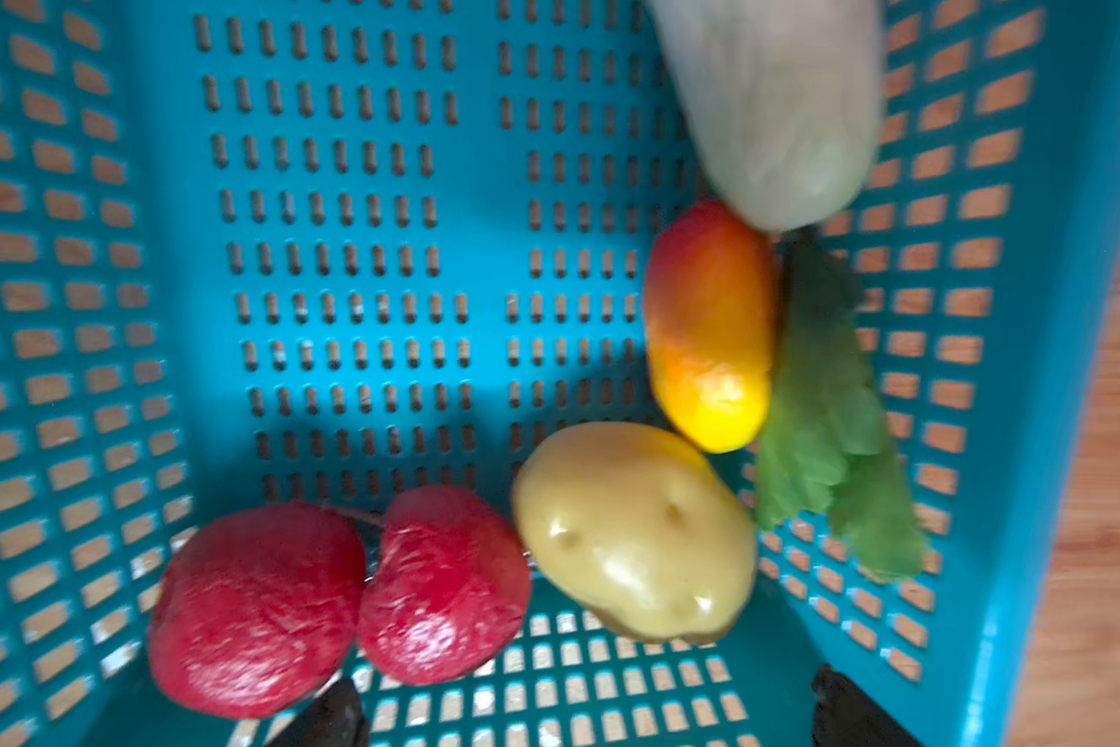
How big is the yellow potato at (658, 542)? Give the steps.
Physical span ≈ 8.7 cm
Edges: (537, 449), (742, 607)
Apparent span = sqrt((742 - 537)^2 + (607 - 449)^2) = 259 px
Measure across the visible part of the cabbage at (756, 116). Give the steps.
Physical span ≈ 4.9 cm
Edges: (688, 116), (882, 116)
Apparent span = 882 - 688 = 194 px
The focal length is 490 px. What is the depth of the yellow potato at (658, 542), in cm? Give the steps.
Distance from the camera = focal length * physical span / apparent span = 490 * 8.7 / 259 = 16.5 cm
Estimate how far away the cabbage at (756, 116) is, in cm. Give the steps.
Distance from the camera = focal length * physical span / apparent span = 490 * 4.9 / 194 = 12.4 cm
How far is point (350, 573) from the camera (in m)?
0.15
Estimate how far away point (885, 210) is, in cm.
13.7
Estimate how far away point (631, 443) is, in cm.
16.2
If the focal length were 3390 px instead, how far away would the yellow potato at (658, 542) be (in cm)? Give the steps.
Distance from the camera = focal length * physical span / apparent span = 3390 * 8.7 / 259 = 113.9 cm
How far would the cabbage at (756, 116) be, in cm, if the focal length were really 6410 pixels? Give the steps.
Distance from the camera = focal length * physical span / apparent span = 6410 * 4.9 / 194 = 161.9 cm
